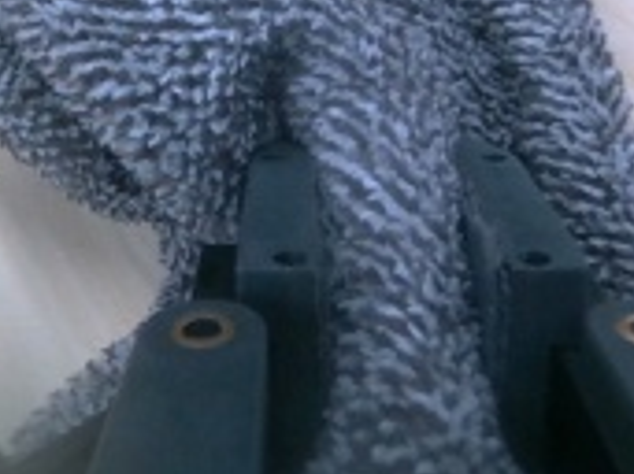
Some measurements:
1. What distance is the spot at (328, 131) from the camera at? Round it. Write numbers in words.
eight centimetres
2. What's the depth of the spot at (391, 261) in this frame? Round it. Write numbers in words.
eight centimetres
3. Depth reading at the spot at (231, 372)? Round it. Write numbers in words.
six centimetres
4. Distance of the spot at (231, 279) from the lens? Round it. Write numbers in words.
eight centimetres
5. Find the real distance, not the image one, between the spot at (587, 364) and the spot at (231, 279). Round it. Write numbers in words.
three centimetres
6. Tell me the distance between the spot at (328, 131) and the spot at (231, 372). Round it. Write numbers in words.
three centimetres
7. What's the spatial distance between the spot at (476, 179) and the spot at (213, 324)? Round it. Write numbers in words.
three centimetres
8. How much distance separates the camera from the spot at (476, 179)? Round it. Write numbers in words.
eight centimetres
